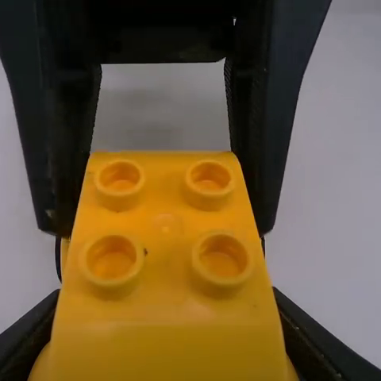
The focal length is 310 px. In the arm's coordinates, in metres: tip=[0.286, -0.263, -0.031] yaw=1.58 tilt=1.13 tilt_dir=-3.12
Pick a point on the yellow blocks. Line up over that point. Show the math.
Yellow blocks: at (168, 341)
Going straight down, the gripper lands at: (166, 305)
Offset right in the image: about 0.001 m
Offset up in the image: about -0.021 m
Image right, in the arm's axes = (cos(yaw), sin(yaw)) = (cos(1.58), sin(1.58)) = (-0.009, 1.000)
Image up, in the arm's axes = (-sin(yaw), cos(yaw)) = (-1.000, -0.009)
Move = offset right * image right + offset up * image up = 0.001 * (-0.009, 1.000) + (-0.021) * (-1.000, -0.009) = (0.021, 0.001) m
Goal = tip + move = (0.286, -0.263) + (0.021, 0.001) = (0.307, -0.262) m
Length of the move = sqrt(0.021^2 + 0.001^2) = 0.021 m
Lined up before the move (within 0.02 m)? 0.021 >= 0.02, so no
